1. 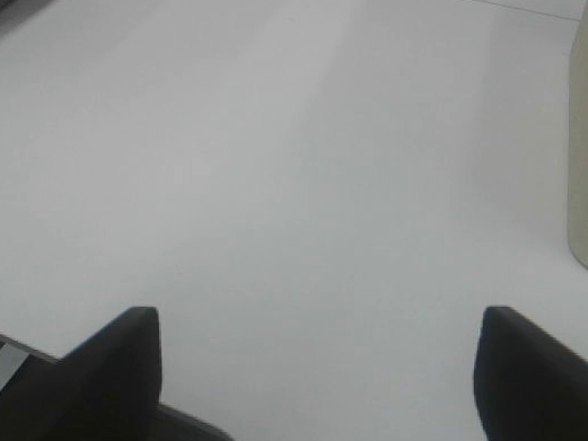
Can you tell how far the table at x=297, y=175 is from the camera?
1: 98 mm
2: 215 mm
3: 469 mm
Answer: 3
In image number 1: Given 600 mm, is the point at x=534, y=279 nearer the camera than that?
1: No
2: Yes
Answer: 2
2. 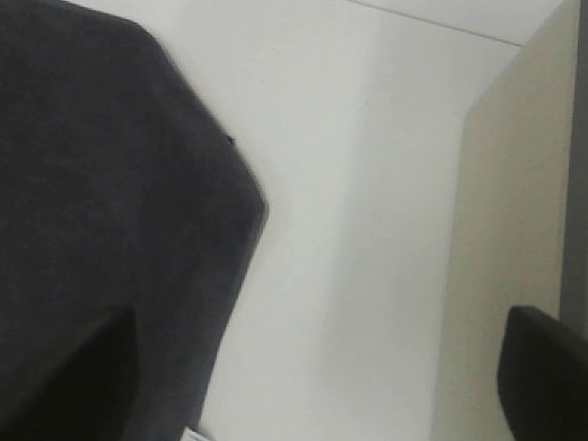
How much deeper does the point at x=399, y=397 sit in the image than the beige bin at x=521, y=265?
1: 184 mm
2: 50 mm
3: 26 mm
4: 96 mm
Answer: 4
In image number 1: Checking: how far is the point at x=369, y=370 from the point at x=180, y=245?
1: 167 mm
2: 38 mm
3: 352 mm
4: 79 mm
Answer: 1
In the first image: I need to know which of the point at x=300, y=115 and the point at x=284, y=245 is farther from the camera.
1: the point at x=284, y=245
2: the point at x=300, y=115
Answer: 2
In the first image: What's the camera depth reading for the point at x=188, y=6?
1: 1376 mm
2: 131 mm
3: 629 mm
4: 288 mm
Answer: 3
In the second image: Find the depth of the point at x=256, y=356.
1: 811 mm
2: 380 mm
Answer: 2
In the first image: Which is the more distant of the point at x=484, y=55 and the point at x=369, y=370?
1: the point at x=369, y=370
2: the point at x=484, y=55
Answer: 2
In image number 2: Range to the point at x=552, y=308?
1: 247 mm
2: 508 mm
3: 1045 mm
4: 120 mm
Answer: 1
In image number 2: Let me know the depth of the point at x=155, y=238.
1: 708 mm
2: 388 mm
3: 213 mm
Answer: 2
